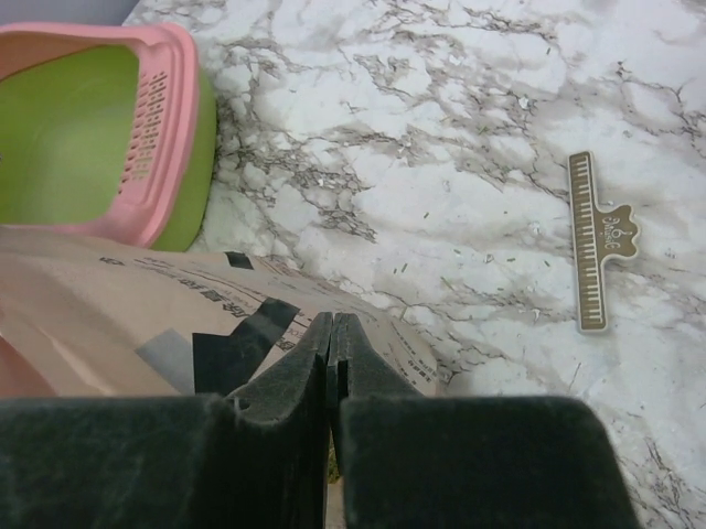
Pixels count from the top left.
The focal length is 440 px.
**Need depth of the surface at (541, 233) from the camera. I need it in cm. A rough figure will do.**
36

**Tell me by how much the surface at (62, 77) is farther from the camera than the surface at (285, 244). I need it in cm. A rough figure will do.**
11

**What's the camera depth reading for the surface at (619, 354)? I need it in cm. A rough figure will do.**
32

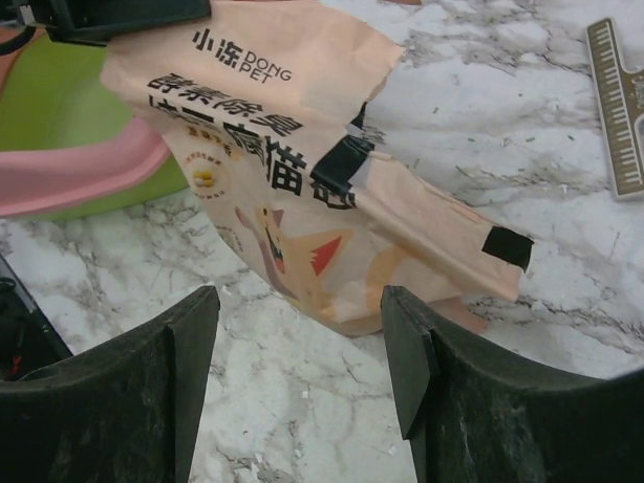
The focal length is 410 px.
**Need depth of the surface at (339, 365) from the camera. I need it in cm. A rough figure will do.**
34

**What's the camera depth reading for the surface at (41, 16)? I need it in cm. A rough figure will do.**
23

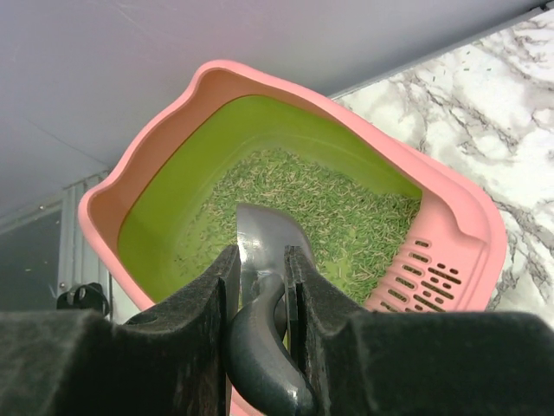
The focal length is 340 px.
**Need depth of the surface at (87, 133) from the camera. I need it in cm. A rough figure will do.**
48

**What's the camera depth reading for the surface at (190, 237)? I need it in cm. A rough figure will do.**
46

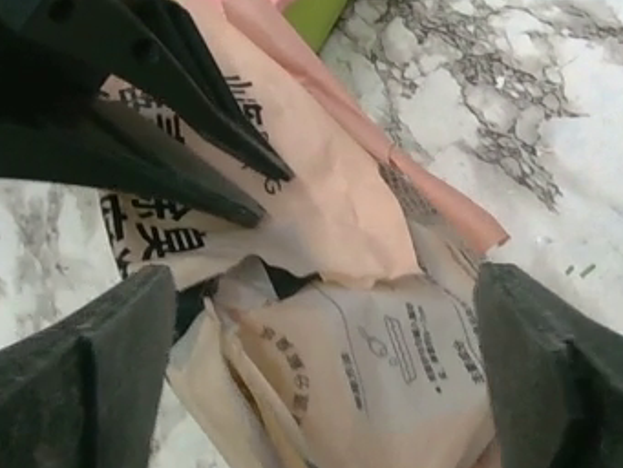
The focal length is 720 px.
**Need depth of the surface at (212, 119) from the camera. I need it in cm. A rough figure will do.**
23

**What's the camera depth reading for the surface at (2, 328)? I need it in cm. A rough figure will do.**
54

